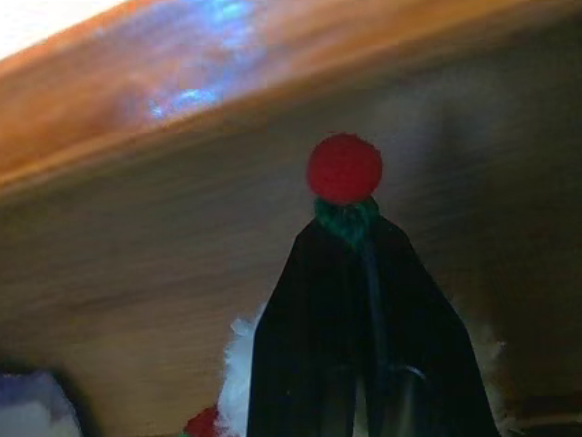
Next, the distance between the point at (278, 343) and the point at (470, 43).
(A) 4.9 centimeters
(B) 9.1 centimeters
(A)

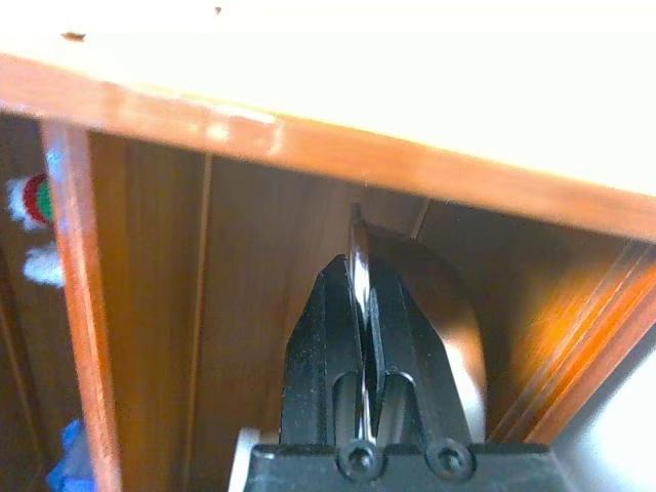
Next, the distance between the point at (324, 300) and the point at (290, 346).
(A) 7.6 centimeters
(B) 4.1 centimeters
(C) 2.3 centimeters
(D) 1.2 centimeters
(D)

